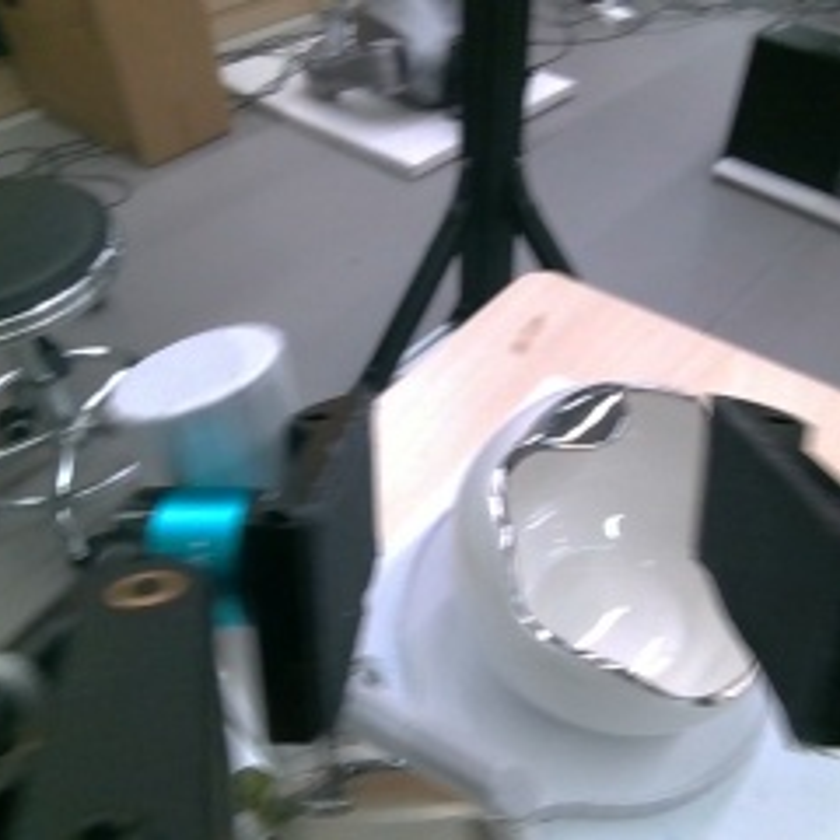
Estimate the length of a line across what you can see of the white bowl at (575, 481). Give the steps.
Real size: about 12.1 cm
Edge pixels: (565, 394), (627, 732)
Apparent size = sqrt((627 - 565)^2 + (732 - 394)^2) = 344 px
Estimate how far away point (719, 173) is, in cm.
190.9
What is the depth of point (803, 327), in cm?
152.1
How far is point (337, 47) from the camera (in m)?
2.118
